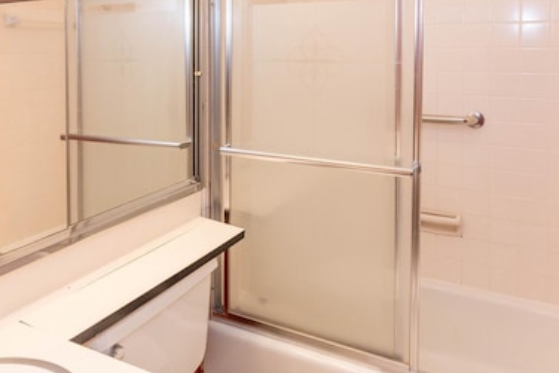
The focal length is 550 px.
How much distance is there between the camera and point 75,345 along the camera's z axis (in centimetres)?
108

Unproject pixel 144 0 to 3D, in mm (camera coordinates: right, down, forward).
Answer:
(-446, -612, 1806)

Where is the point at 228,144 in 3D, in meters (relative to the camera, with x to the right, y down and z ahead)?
(-0.20, -0.16, 2.07)

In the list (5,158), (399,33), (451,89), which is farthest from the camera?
(451,89)

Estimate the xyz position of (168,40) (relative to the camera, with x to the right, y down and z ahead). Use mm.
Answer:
(-390, -509, 1917)

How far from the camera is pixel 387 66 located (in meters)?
1.78

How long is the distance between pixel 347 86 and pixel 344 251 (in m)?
0.58

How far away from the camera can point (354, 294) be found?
197cm

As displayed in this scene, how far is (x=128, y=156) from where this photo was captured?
1746 mm

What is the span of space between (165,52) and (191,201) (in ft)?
1.75

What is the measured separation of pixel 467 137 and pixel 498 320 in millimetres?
855

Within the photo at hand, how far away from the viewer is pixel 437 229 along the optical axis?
2734 mm

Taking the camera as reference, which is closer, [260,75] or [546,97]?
[260,75]

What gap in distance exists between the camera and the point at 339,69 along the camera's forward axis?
73.4 inches

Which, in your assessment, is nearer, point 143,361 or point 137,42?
point 143,361

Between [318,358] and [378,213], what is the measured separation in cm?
55

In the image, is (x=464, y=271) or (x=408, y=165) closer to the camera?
(x=408, y=165)

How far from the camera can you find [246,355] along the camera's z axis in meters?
2.05

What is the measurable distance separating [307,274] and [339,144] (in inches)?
19.8

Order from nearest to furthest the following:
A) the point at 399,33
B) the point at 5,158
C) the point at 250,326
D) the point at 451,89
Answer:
the point at 5,158, the point at 399,33, the point at 250,326, the point at 451,89

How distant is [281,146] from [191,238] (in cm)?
49

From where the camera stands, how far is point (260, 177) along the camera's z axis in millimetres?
2062

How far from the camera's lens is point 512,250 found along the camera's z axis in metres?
2.60
